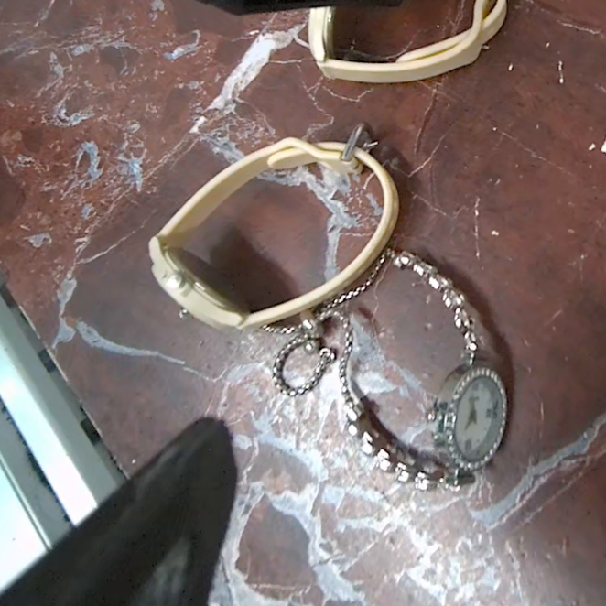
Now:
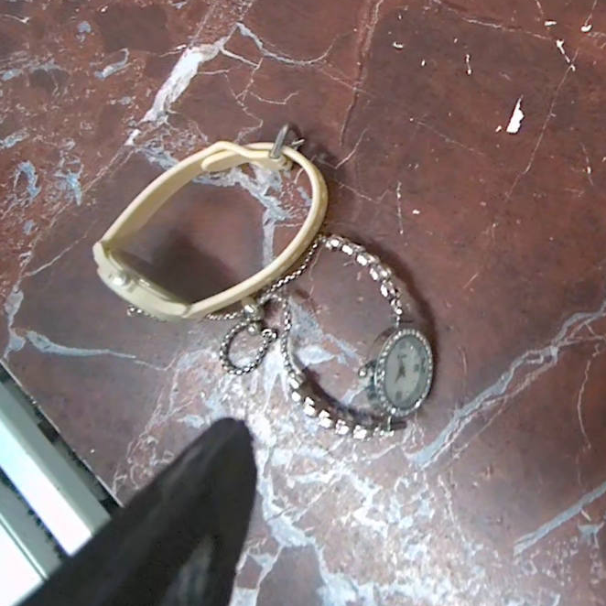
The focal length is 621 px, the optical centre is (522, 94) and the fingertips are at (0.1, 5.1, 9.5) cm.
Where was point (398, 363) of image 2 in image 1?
[469, 407]
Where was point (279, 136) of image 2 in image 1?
[352, 137]
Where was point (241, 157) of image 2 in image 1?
[309, 156]
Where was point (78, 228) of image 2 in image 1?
[136, 217]
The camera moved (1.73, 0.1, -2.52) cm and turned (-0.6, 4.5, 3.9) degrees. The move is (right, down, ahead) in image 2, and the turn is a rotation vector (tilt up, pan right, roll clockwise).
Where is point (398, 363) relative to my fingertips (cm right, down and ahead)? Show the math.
In image 1: (469, 407)
Lens distortion: small
With the camera's turn undone = (469, 407) rotated by (0.6, -4.5, -3.9) degrees = (441, 406)
Shift in x = 441 - 398 = 43 px
Pixels from centre = 441 - 522 = -81 px
Depth = (focal length × move right - pixels from centre × move ahead) / shift = (621 × 1.73 - (-81) × (-2.52)) / 43 = (1074.33 - 204.12) / 43 = 870.21 / 43 = 20.2 cm
Right of the camera ≈ -4.0 cm
Down from the camera ≈ 8.1 cm
Offset = (right, down, depth) - fingertips = (-4.0, 8.1, 20.2) - (0.1, 5.1, 9.5) = (-4.1, 3.0, 10.7) cm
Between the fingers? no
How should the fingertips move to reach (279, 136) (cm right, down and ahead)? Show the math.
In image 1: (352, 137)
Lens distortion: small
With the camera's turn undone = (352, 137) rotated by (0.6, -4.5, -3.9) degrees = (302, 145)
Shift in x = 302 - 279 = 23 px
Pixels from centre = 302 - 522 = -220 px
Depth = (focal length × move right - pixels from centre × move ahead) / shift = (621 × 1.73 - (-220) × (-2.52)) / 23 = (1074.33 - 554.4) / 23 = 519.93 / 23 = 22.6 cm
Right of the camera = (x - centre x) × depth / focal length = (279 - 522) × 22.6 / 621 = -8.8 cm
Down from the camera = (y - centre y) × depth / focal length = (136 - 94) × 22.6 / 621 = 1.5 cm
Offset = (right, down, depth) - fingertips = (-8.8, 1.5, 22.6) - (0.1, 5.1, 9.5) = (-8.9, -3.6, 13.1) cm
Between the fingers? no
